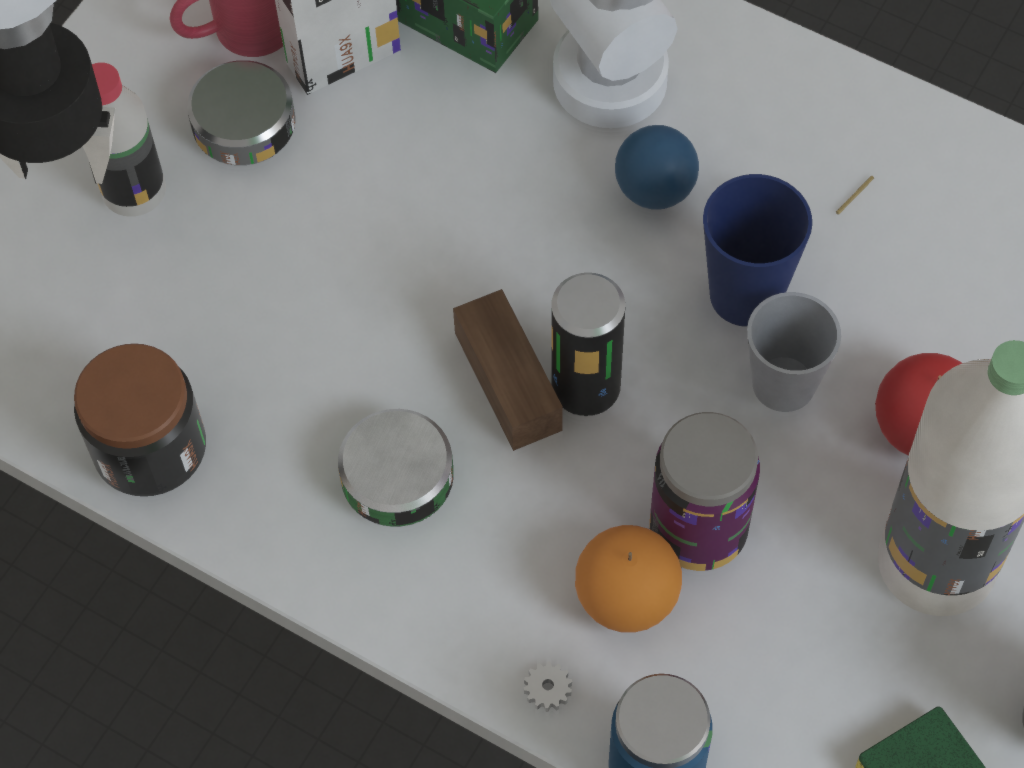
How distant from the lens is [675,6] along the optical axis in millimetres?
1855

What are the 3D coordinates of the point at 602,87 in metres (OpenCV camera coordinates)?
(0.073, -0.240, 1.776)

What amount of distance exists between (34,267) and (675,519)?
566 mm

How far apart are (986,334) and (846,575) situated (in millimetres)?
235

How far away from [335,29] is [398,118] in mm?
92

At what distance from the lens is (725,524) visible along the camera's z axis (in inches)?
60.73

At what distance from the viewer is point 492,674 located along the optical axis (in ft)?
5.195

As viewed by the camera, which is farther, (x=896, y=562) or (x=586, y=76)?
(x=586, y=76)

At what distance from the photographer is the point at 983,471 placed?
1390 mm

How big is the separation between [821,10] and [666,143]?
41.90 inches

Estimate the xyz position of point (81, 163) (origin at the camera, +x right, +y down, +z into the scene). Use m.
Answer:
(-0.351, -0.180, 1.792)

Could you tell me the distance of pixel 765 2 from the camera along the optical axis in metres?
2.715

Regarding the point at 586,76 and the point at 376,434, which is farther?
the point at 586,76

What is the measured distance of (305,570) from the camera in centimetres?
162.3

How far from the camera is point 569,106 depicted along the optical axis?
1793 millimetres

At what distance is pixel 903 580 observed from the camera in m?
1.576

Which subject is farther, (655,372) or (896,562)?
(655,372)
